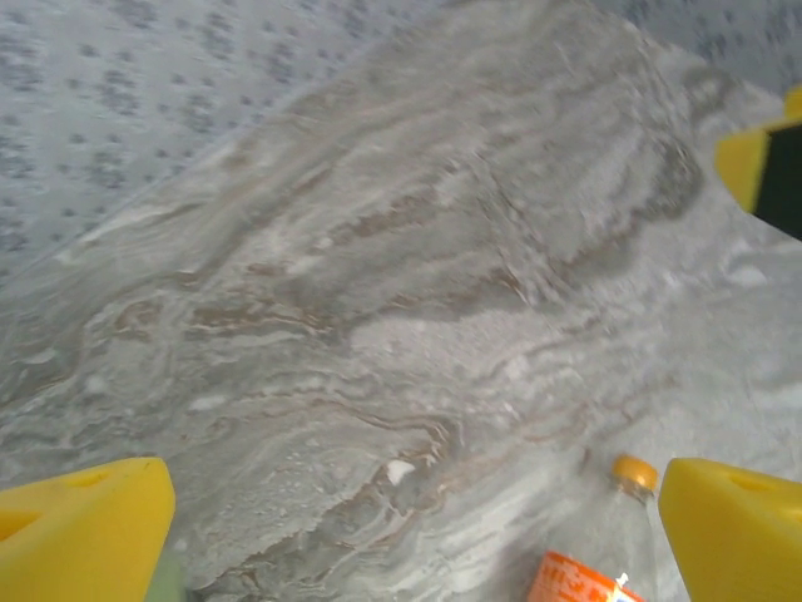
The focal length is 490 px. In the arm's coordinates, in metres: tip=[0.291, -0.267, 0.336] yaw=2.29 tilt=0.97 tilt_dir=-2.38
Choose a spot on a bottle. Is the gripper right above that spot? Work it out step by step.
Bottle: at (599, 554)
Going straight down, the gripper lands at: (442, 558)
Error right in the image ≈ 0.116 m
Error up in the image ≈ 0.002 m
Image right, in the arm's axes = (cos(yaw), sin(yaw)) = (cos(2.29), sin(2.29)) = (-0.659, 0.752)
Image up, in the arm's axes = (-sin(yaw), cos(yaw)) = (-0.752, -0.659)
Move = error right * image right + error up * image up = 0.116 * (-0.659, 0.752) + 0.002 * (-0.752, -0.659) = (-0.078, 0.086) m
Target = tip + move = (0.291, -0.267) + (-0.078, 0.086) = (0.213, -0.181) m
Distance to move = sqrt((-0.078)^2 + 0.086^2) = 0.116 m
Lined up (within 0.02 m)? 0.116 >= 0.02, so no
